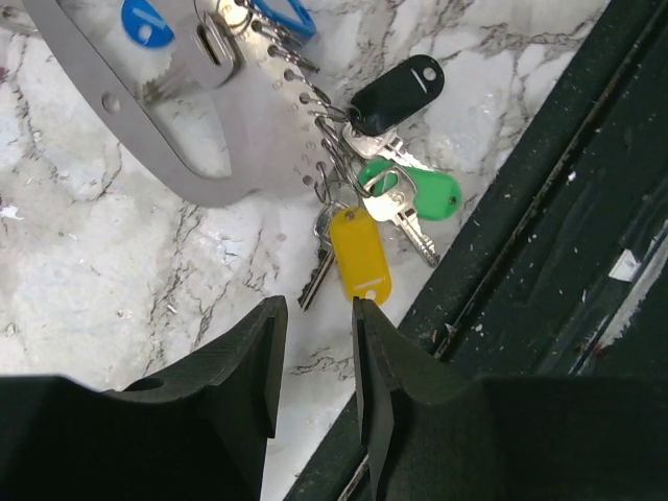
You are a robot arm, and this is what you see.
Query: Measuring each object's horizontal distance from the right edge of the image, which is closer, the blue tag at [144, 26] or the dark tag at [400, 93]?
Result: the dark tag
Query: To pan the camera from the yellow tag at [353, 232] toward the blue tag at [144, 26], which way should it not turn, left or right?
Result: right
Query: If this photo were flipped upside down, would the blue tag at [144, 26] appear above the yellow tag at [353, 232]?
Result: no
